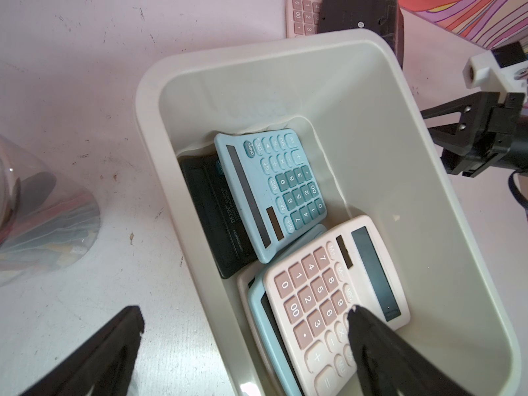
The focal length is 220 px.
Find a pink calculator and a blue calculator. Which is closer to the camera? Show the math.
Pink calculator: pixel (306, 21), depth: about 35.9 cm
Blue calculator: pixel (271, 180), depth: about 23.1 cm
Compare the depths: 23.1 < 35.9
Answer: blue calculator
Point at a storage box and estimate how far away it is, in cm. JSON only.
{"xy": [324, 85], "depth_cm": 22.2}
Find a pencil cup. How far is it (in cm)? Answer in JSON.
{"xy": [36, 228], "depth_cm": 13.2}
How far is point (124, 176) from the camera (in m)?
0.238
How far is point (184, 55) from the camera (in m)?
0.128
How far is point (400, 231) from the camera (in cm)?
23.1
